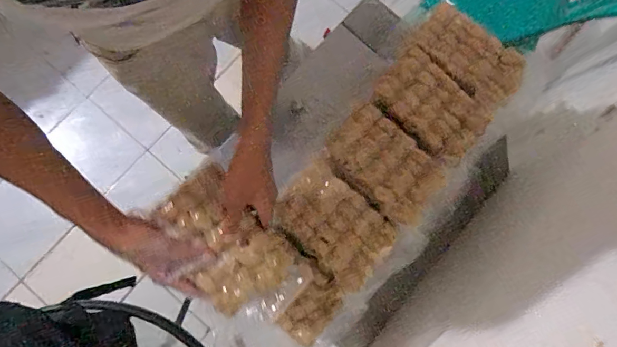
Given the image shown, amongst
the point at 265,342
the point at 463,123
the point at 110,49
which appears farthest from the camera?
the point at 265,342

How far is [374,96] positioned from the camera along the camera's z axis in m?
0.72

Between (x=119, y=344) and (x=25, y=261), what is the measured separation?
107.9cm

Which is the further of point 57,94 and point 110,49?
point 57,94

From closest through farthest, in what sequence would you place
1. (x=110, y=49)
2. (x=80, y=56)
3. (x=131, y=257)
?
(x=131, y=257) < (x=110, y=49) < (x=80, y=56)

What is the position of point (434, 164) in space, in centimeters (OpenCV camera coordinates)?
(21.2, -1.5, 69.7)

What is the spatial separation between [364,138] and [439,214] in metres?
0.18

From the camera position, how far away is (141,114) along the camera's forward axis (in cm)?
159.8

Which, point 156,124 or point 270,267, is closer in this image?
point 270,267

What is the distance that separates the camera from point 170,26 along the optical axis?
634mm

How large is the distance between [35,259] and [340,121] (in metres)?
1.51

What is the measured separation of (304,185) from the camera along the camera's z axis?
683mm

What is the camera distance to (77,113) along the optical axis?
1.51 meters

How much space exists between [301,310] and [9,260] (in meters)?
1.39

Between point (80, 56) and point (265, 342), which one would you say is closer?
point (265, 342)

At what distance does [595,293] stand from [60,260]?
1751 millimetres

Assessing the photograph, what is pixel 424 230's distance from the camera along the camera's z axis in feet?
2.26

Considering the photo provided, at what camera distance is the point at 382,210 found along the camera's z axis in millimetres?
691

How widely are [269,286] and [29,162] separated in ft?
1.09

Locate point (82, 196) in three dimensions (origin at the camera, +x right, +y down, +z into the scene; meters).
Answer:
(-0.287, 0.030, 0.526)

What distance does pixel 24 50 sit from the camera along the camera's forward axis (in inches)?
58.37

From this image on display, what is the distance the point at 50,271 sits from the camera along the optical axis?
5.204 ft

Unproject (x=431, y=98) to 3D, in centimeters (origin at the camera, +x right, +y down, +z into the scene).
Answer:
(21.6, -13.1, 72.7)
